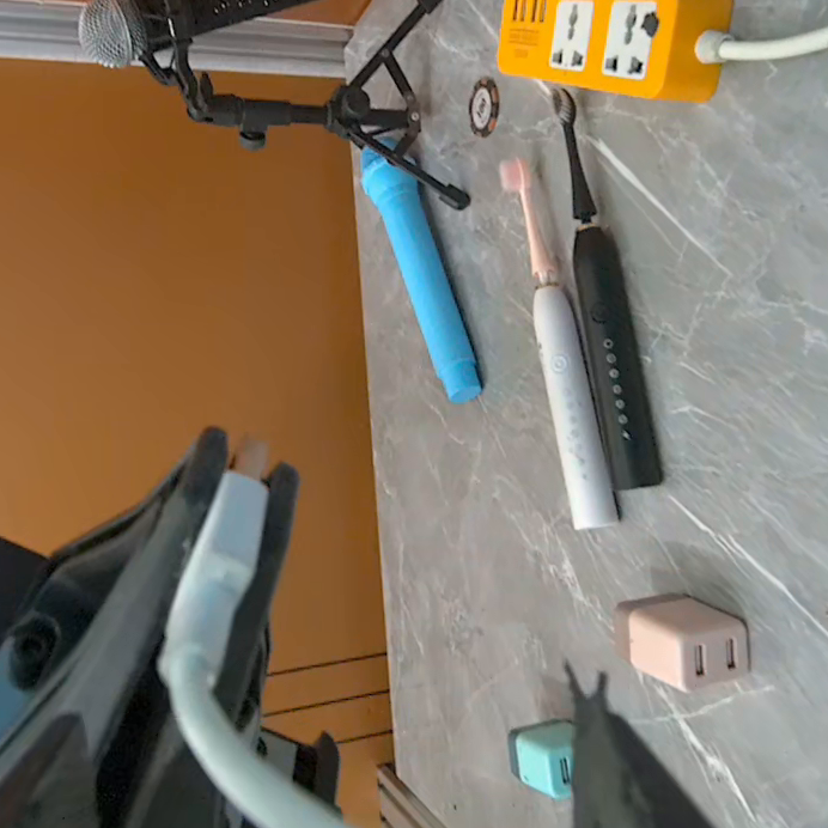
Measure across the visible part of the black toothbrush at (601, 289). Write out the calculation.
Actual size ≈ 21.4 cm
Opposite edges: (564, 88), (639, 487)
Size in the image = sqrt((639 - 564)^2 + (487 - 88)^2) = 406 px
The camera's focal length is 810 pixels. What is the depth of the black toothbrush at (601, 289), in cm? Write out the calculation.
Distance = focal length * actual size / size in the image = 810 * 21.4 / 406 = 42.7 cm
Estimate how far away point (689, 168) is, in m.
0.401
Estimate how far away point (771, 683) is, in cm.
36.1
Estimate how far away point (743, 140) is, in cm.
36.8
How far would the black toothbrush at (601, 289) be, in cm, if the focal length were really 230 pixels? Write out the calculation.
Distance = focal length * actual size / size in the image = 230 * 21.4 / 406 = 12.1 cm
